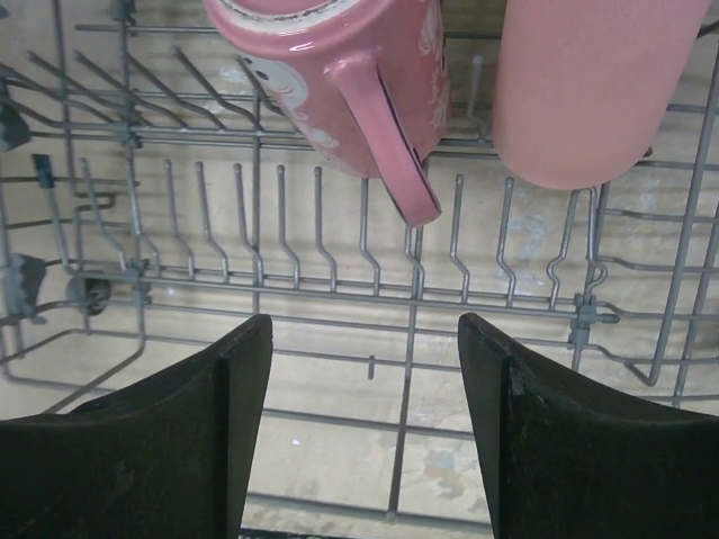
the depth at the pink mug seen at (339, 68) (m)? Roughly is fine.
About 0.15 meters
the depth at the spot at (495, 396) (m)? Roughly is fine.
About 0.11 meters
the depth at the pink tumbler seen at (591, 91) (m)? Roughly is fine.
About 0.18 meters
